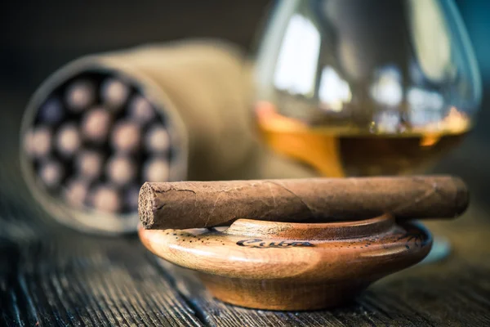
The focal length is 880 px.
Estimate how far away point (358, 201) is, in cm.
34.6
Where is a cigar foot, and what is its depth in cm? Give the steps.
Location: (146, 205)
Endpoints: (146, 182), (147, 228)
Apparent span = sqrt((147 - 146)**2 + (228 - 182)**2) = 46 px
Physical span ~ 1.6 cm
Depth = focal length * physical span / apparent span = 880 * 1.6 / 46 = 30.6 cm
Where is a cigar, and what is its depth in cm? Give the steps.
Location: (300, 200)
Endpoints: (139, 205), (467, 195)
Apparent span = sqrt((467 - 139)**2 + (205 - 195)**2) = 328 px
Physical span ~ 12.6 cm
Depth = focal length * physical span / apparent span = 880 * 12.6 / 328 = 33.8 cm
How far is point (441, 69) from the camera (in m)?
0.44
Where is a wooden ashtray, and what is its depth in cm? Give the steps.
Location: (291, 259)
Endpoints: (146, 247), (428, 252)
Apparent span = sqrt((428 - 146)**2 + (252 - 247)**2) = 282 px
Physical span ~ 10.1 cm
Depth = focal length * physical span / apparent span = 880 * 10.1 / 282 = 31.5 cm
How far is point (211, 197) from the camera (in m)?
0.33
